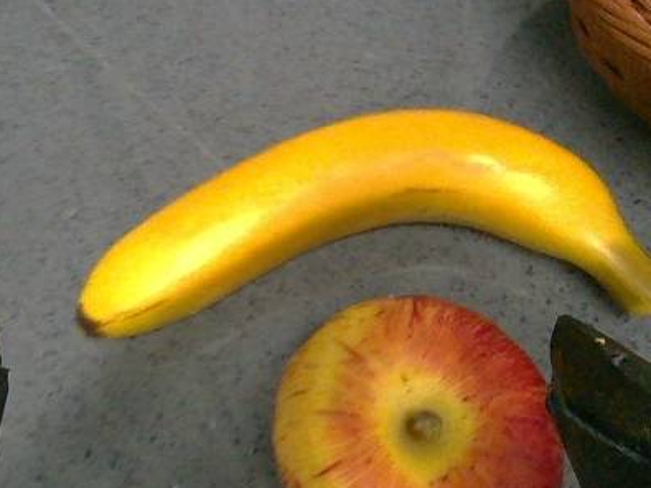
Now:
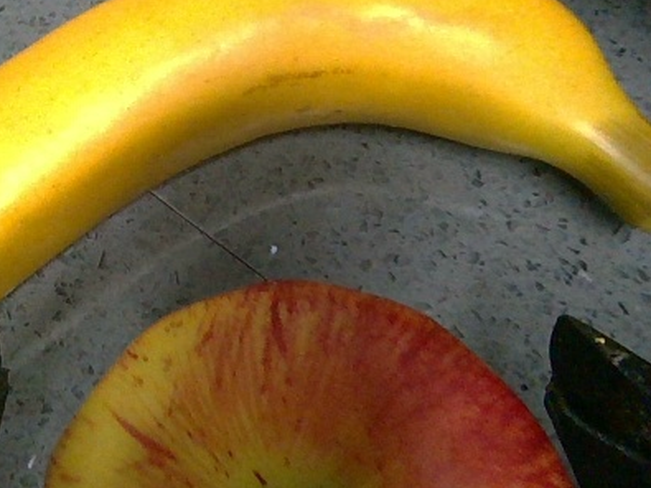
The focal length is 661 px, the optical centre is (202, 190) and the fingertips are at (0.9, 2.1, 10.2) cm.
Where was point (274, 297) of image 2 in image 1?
[414, 299]
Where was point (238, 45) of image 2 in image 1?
[390, 167]
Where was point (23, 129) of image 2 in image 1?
[263, 198]
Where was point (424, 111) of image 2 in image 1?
[499, 222]
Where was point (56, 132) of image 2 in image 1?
[280, 203]
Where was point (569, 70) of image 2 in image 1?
[590, 209]
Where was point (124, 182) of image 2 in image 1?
[310, 238]
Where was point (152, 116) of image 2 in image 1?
[336, 201]
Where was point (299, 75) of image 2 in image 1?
[424, 189]
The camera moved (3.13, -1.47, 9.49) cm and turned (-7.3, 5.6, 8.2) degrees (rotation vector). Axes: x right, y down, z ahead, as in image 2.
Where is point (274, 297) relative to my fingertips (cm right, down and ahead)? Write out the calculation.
In image 1: (414, 299)
Lens distortion: small
Corrected for the turn = (414, 299) rotated by (7.3, -5.6, -8.2) degrees = (350, 187)
Disparity in y = 187 - 297 = -110 px
Pixels from centre = 187 - 190 = -3 px
Depth = (focal length · move down - pixels from centre · move ahead) / disparity = (661 · (-1.47) - (-3) · 9.49) / (-110) = (-971.67 - (-28.47)) / (-110) = -943.2 / (-110) = 8.6 cm
Right of the camera = (x - centre x) · depth / focal length = (274 - 202) · 8.6 / 661 = 0.9 cm
Down from the camera = (y - centre y) · depth / focal length = (297 - 190) · 8.6 / 661 = 1.4 cm
From the fingertips = (right, down, depth) - fingertips = (0.9, 1.4, 8.6) - (0.9, 2.1, 10.2) = (0.0, -0.7, -1.6) cm
Between the fingers? maybe
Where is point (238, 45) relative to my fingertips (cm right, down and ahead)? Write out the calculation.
In image 1: (390, 167)
Lens distortion: small
Corrected for the turn = (390, 167) rotated by (7.3, -5.6, -8.2) degrees = (313, 62)
Disparity in x = 313 - 238 = 75 px
Pixels from centre = 313 - 202 = 111 px
Depth = (focal length · move right - pixels from centre · move ahead) / disparity = (661 · 3.13 - 111 · 9.49) / 75 = (2068.93 - 1053.39) / 75 = 1015.54 / 75 = 13.5 cm
Right of the camera = (x - centre x) · depth / focal length = (238 - 202) · 13.5 / 661 = 0.7 cm
Down from the camera = (y - centre y) · depth / focal length = (45 - 190) · 13.5 / 661 = -3.0 cm
From the fingertips = (right, down, depth) - fingertips = (0.7, -3.0, 13.5) - (0.9, 2.1, 10.2) = (-0.2, -5.1, 3.3) cm
Between the fingers? no
